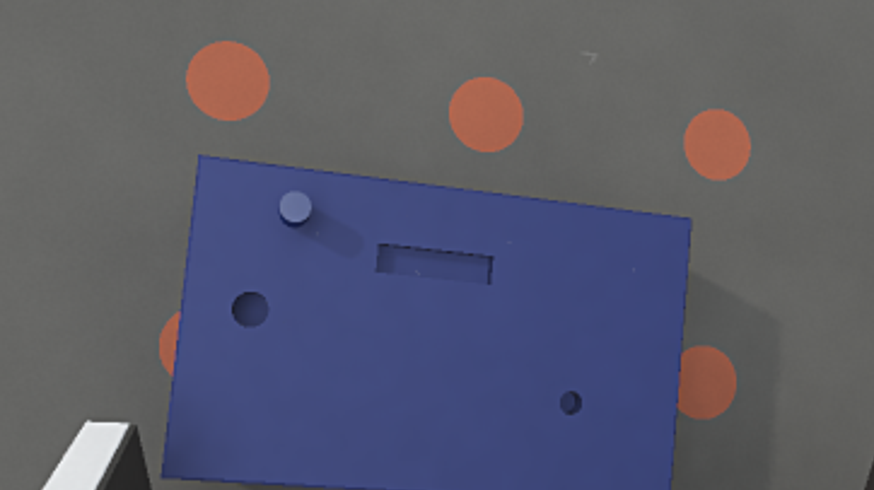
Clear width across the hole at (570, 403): 0.004 m
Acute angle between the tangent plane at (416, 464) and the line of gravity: 90°
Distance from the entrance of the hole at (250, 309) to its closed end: 0.006 m
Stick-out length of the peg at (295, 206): 0.009 m
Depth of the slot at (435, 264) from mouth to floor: 0.003 m
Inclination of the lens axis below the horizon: 79°
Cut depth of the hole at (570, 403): 0.004 m
